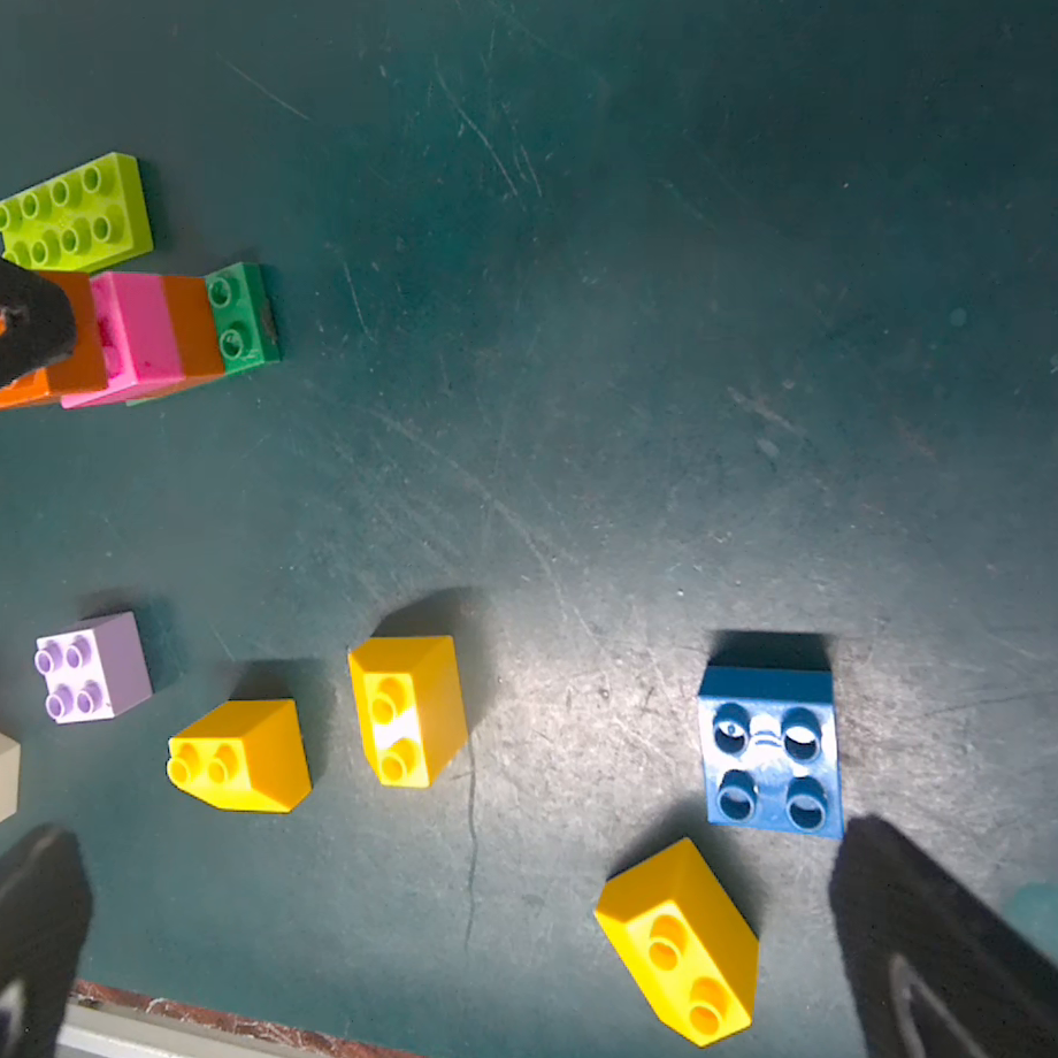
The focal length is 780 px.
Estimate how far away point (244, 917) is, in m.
0.29
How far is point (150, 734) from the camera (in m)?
0.30
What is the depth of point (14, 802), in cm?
34.3
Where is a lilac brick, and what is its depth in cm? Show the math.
Location: (92, 664)
Edges: (45, 683), (143, 658)
Size in the image = sqrt((143 - 45)^2 + (683 - 658)^2) = 101 px
Real size: about 3.7 cm
Depth = focal length * real size / size in the image = 780 * 3.7 / 101 = 28.6 cm
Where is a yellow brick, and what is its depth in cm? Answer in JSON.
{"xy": [682, 937], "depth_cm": 19.5}
